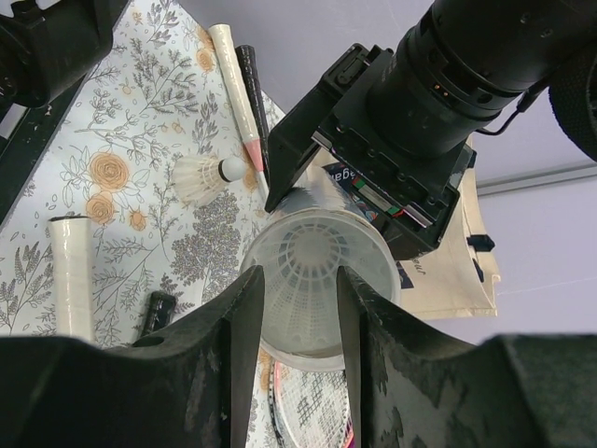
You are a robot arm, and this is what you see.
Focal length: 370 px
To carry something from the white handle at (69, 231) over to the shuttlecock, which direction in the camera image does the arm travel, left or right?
right
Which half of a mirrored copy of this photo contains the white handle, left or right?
right
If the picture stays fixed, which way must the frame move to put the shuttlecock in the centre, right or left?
left
